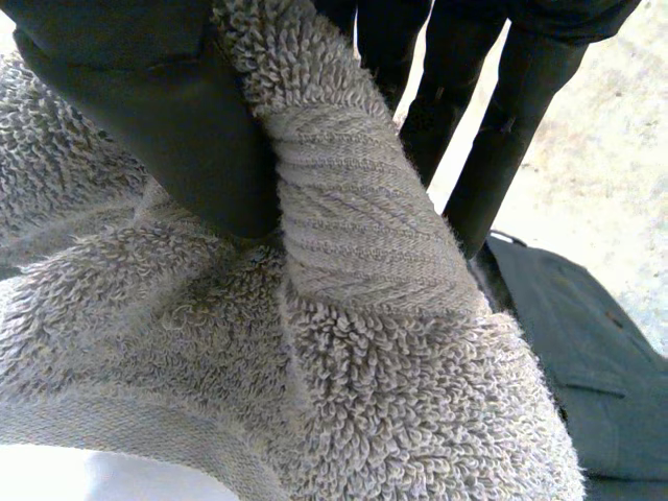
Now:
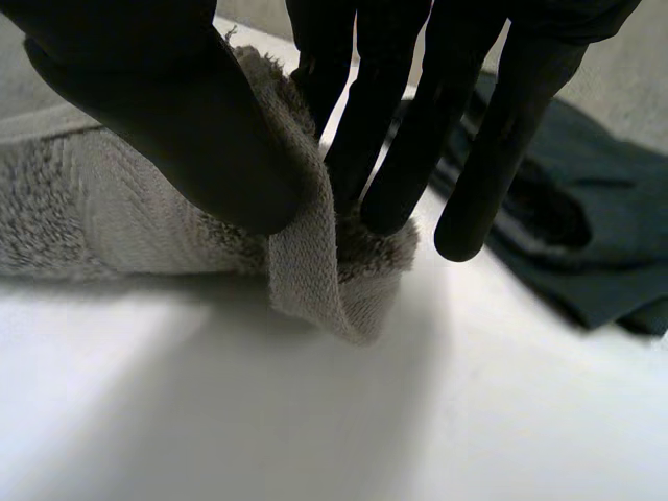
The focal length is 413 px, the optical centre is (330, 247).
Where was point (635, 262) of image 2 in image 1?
[613, 477]
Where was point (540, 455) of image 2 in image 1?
out of view
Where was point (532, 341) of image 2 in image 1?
out of view
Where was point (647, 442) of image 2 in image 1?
out of view
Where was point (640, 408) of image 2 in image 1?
out of view
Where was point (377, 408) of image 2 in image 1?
out of view
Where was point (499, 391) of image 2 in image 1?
out of view
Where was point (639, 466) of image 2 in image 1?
out of view
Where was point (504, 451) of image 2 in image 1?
out of view
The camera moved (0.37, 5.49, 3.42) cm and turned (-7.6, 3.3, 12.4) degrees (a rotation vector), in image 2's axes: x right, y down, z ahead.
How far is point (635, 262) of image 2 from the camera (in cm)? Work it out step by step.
Match in image 1: (613, 477)
Lens distortion: small
Corrected for the turn = (613, 477) rotated by (7.6, -3.3, -12.4) degrees = (599, 347)
Disparity in y = 347 - 262 = 85 px
Pixels from centre = 347 - 247 = 100 px
Depth = (focal length × move down - pixels from centre × move ahead) / disparity = (413 × 5.49 - 100 × 3.42) / 85 = (2267.37 - 342) / 85 = 1925.37 / 85 = 22.7 cm
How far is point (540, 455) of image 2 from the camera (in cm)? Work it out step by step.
Match in image 1: out of view, so can't triangulate
Depth by eye ≈ 14.6 cm
